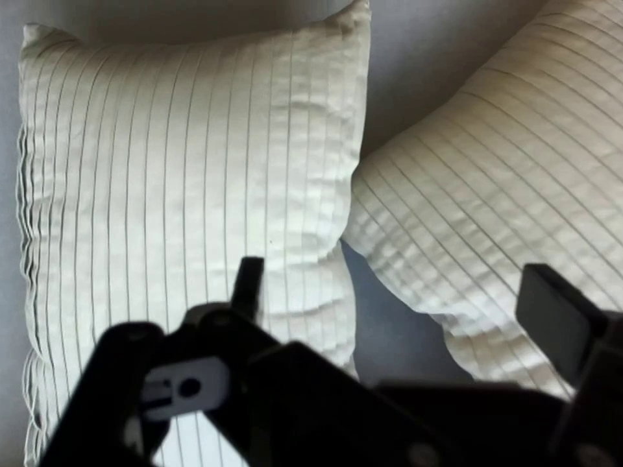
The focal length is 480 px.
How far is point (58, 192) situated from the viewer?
323 mm

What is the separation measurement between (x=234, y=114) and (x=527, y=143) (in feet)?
0.704

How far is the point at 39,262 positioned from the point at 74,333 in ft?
0.179

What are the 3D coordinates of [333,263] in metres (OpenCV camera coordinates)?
(0.016, 0.022, 0.362)

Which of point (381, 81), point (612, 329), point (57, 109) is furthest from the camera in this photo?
point (381, 81)

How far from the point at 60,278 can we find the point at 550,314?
0.304m

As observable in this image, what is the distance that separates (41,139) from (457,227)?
0.307 meters

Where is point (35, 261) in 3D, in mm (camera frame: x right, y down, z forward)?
(-194, 20, 327)

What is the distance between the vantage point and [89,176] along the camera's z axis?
32.8cm

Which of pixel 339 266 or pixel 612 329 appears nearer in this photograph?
pixel 612 329

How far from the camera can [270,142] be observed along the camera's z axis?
322 mm

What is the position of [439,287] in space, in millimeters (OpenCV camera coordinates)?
(101, 43, 381)

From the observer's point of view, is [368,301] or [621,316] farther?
[368,301]

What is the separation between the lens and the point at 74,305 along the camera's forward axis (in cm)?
32.4

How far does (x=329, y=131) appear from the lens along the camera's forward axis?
32.0cm

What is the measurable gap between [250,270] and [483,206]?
0.265 m

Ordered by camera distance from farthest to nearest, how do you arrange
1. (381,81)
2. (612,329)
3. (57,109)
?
1. (381,81)
2. (57,109)
3. (612,329)

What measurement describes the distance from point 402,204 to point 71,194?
0.249 m

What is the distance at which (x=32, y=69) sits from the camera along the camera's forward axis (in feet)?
1.093

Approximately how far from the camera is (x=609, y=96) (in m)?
0.353

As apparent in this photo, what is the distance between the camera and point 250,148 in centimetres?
32.4

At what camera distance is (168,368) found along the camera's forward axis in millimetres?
108
